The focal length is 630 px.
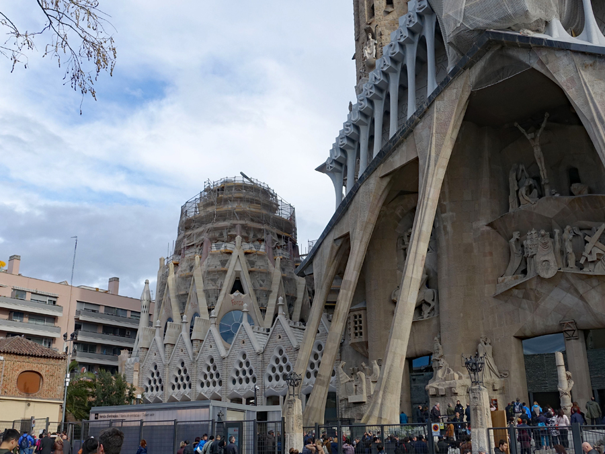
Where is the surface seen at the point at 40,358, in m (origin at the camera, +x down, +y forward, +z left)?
(4.92, 23.53, 9.83)

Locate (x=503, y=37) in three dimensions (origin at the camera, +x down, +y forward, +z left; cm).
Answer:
(-565, 1904, -597)

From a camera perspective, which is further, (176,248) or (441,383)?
(176,248)

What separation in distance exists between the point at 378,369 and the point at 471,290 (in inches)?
172

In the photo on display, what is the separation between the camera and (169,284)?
41.1 meters

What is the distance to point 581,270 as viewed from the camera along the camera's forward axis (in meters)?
20.4

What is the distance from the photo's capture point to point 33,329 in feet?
144

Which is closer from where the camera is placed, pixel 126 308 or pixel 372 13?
pixel 372 13

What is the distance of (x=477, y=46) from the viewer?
64.9 feet

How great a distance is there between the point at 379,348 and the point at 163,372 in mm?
15542

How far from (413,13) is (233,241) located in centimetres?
2335

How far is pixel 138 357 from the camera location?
123ft

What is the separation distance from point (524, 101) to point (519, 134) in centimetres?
206

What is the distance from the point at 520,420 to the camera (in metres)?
15.4

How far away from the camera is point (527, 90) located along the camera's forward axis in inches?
831

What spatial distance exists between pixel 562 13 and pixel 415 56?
5464 mm

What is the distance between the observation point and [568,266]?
20.7 m

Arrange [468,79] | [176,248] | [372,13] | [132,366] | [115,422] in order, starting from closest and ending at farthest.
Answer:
[115,422]
[468,79]
[372,13]
[132,366]
[176,248]

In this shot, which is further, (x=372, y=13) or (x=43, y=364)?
(x=372, y=13)

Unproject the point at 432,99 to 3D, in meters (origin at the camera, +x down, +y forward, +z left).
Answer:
(-4.22, 21.19, -4.32)

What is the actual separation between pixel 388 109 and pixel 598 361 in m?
12.1

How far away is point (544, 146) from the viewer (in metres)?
23.0

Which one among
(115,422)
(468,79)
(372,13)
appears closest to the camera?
(115,422)
